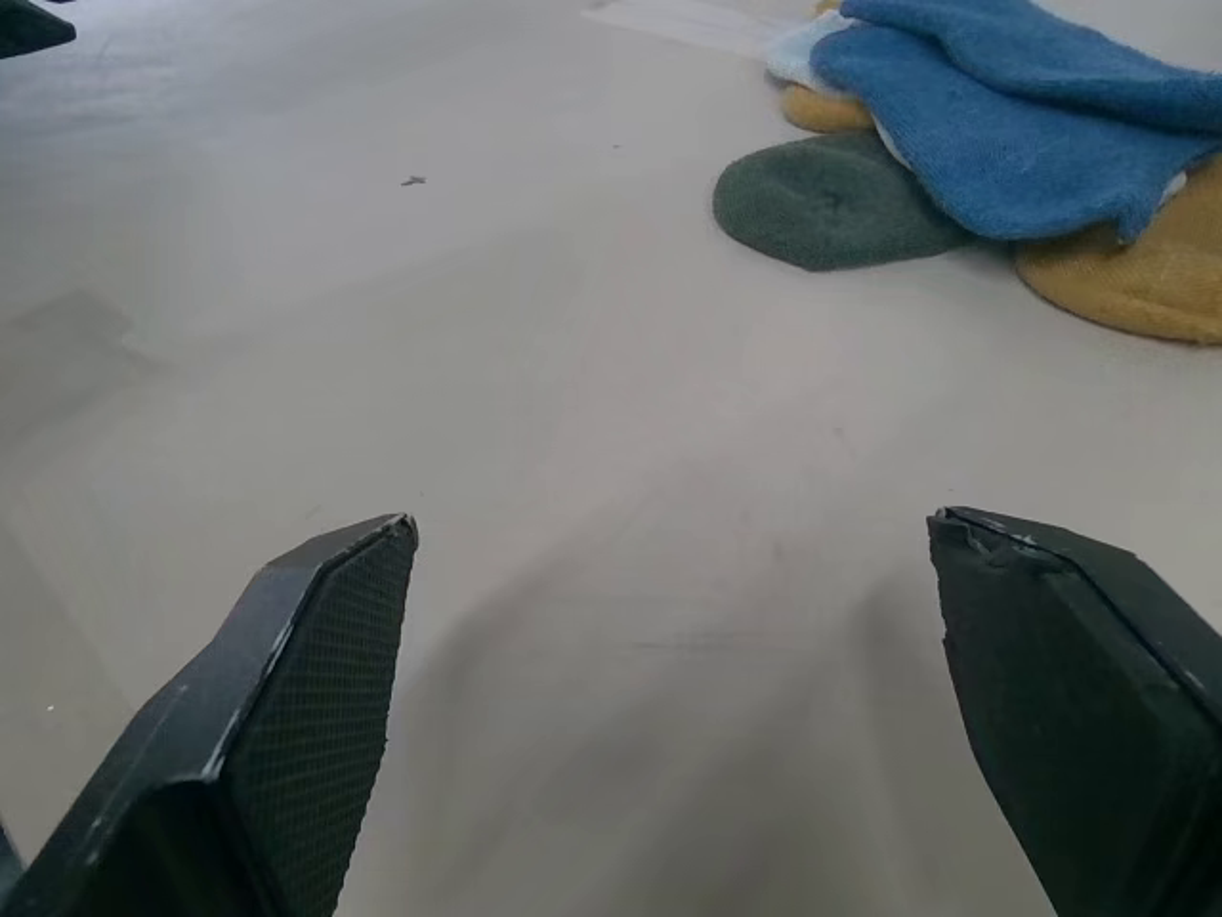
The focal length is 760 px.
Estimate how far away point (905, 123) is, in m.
0.243
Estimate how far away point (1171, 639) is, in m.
0.062
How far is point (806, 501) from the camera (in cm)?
15.5
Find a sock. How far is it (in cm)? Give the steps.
Location: (821, 201)
Edges: (716, 219), (920, 190)
Span in the image = √((920 - 716)² + (219 - 190)²) = 206 px
Actual span ≈ 6.3 cm
Distance from the camera = focal length · actual span / span in the image = 760 · 6.3 / 206 = 23.2 cm
